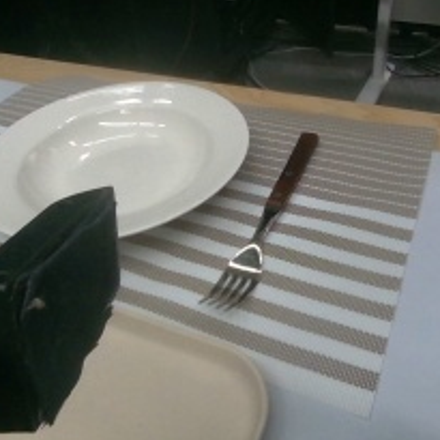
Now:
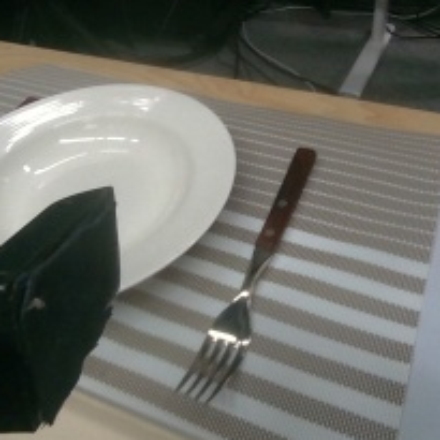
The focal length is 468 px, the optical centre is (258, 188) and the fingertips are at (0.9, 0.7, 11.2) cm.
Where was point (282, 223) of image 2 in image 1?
[289, 188]
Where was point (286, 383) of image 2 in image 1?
[293, 304]
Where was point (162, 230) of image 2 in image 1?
[185, 189]
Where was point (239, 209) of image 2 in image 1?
[252, 180]
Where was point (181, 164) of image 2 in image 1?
[201, 143]
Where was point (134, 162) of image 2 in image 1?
[161, 142]
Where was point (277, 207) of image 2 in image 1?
[284, 176]
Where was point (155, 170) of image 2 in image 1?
[179, 148]
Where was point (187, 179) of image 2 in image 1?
[206, 154]
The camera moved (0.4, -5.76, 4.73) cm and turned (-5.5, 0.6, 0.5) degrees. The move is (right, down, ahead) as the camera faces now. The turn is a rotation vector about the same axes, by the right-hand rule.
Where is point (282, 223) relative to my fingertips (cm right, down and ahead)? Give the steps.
Same point in image 1: (289, 188)
Lens distortion: small
With the camera's turn undone = (289, 188) rotated by (5.5, -0.6, -0.5) degrees = (284, 143)
Shift in y = 143 - 223 = -80 px
Pixels from centre = 143 - 188 = -45 px
Depth = (focal length * move down - pixels from centre * move ahead) / shift = (468 * (-5.76) - (-45) * 4.73) / (-80) = (-2695.68 - (-212.85)) / (-80) = -2482.83 / (-80) = 31.0 cm
Right of the camera = (x - centre x) * depth / focal length = (282 - 258) * 31.0 / 468 = 1.6 cm
Down from the camera = (y - centre y) * depth / focal length = (223 - 188) * 31.0 / 468 = 2.3 cm
Offset = (right, down, depth) - fingertips = (1.6, 2.3, 31.0) - (0.9, 0.7, 11.2) = (0.7, 1.6, 19.8) cm
Is that point where the fingertips would close? no
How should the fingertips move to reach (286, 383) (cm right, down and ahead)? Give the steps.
Same point in image 1: (293, 304)
Lens distortion: small
With the camera's turn undone = (293, 304) rotated by (5.5, -0.6, -0.5) degrees = (288, 257)
Shift in y = 257 - 383 = -126 px
Pixels from centre = 257 - 188 = 69 px
Depth = (focal length * move down - pixels from centre * move ahead) / shift = (468 * (-5.76) - 69 * 4.73) / (-126) = (-2695.68 - 326.37) / (-126) = -3022.05 / (-126) = 24.0 cm
Right of the camera = (x - centre x) * depth / focal length = (286 - 258) * 24.0 / 468 = 1.4 cm
Down from the camera = (y - centre y) * depth / focal length = (383 - 188) * 24.0 / 468 = 10.0 cm
Offset = (right, down, depth) - fingertips = (1.4, 10.0, 24.0) - (0.9, 0.7, 11.2) = (0.5, 9.3, 12.8) cm
Is that point where the fingertips would close? no
